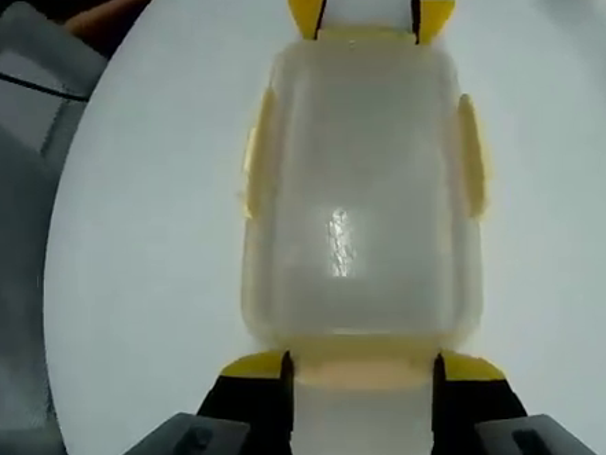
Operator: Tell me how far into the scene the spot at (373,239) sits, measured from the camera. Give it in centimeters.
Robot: 13 centimeters
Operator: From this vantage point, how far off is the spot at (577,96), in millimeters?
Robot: 134 millimeters
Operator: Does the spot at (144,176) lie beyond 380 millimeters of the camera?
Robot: nope
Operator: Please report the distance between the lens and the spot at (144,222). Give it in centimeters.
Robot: 16 centimeters
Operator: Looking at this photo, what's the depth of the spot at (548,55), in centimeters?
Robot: 15 centimeters
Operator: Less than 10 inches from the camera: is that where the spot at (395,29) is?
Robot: yep
